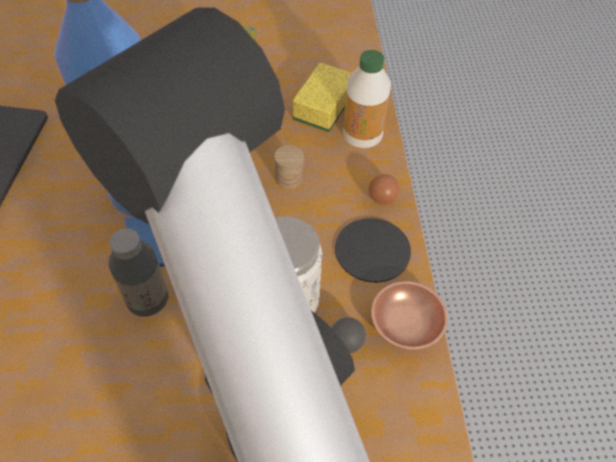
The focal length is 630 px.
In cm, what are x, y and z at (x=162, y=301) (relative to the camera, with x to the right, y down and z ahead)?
(-16.8, 8.1, 71.7)

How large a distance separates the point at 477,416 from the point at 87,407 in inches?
39.63

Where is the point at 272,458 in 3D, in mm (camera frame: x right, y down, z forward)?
(-18, 113, 312)

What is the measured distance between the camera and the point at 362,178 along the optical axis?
84.5 centimetres

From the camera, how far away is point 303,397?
1.033ft

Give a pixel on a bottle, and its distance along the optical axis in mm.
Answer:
(367,101), 806 mm

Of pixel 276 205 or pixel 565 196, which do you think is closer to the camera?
pixel 276 205

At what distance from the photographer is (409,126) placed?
193.9cm

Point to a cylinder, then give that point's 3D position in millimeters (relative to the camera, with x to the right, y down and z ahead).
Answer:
[289,166], at (-24, -81, 796)

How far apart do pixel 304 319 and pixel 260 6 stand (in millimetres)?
850

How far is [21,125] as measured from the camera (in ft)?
2.875

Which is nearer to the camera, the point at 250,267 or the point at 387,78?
the point at 250,267

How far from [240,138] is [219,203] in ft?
0.142

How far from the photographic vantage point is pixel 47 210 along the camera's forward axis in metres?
0.806

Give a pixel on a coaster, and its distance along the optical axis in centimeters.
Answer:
(372, 250), 77.3 centimeters

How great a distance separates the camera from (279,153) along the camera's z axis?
80.8 centimetres

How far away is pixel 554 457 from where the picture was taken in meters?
1.371

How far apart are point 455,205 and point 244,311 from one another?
4.987 ft

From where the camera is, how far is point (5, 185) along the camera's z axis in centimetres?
81.4

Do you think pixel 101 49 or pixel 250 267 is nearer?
pixel 250 267

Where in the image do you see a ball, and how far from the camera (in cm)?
[350, 333], 67.0 cm
